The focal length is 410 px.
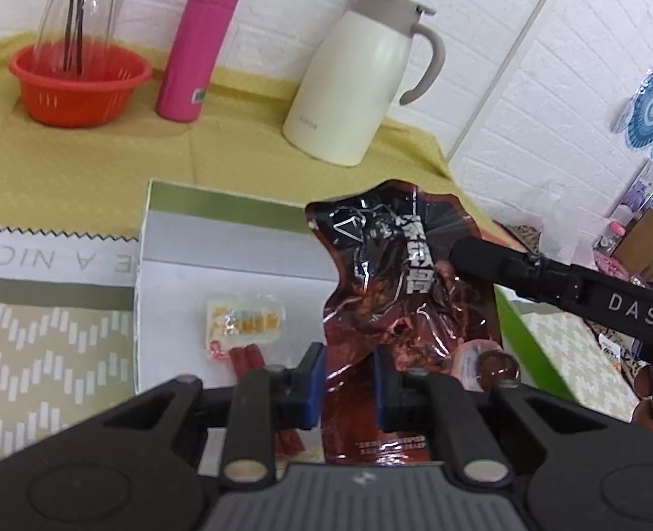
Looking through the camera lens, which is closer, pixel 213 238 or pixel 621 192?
pixel 213 238

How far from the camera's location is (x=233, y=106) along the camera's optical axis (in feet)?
1.870

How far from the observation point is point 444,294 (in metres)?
0.186

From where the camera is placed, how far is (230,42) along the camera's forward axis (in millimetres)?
517

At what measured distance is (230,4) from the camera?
413 mm

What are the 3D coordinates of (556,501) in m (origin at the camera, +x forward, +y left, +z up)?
(0.047, -0.033, -0.036)

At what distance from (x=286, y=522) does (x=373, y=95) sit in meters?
0.549

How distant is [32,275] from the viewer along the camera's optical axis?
227mm

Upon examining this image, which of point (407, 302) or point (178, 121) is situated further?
point (178, 121)

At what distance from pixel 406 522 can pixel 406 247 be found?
0.500 ft

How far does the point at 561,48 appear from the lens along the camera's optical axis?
67.6 centimetres

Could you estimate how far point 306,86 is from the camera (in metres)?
0.535

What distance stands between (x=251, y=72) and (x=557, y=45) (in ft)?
2.065

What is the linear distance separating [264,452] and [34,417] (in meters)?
0.183

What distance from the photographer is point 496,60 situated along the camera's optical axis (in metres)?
0.668

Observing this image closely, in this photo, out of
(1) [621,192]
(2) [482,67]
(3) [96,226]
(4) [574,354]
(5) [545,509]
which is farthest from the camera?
(1) [621,192]

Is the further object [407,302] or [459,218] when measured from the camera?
[459,218]

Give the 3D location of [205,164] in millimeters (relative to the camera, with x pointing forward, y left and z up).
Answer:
(432, 136, 111)

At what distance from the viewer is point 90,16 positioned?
33.1cm

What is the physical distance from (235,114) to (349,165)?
185 millimetres

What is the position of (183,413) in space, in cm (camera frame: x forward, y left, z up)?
(7.8, 3.0, -3.1)

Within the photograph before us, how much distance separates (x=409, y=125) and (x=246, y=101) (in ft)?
1.020

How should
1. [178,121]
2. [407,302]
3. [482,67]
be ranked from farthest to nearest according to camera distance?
[482,67] → [178,121] → [407,302]
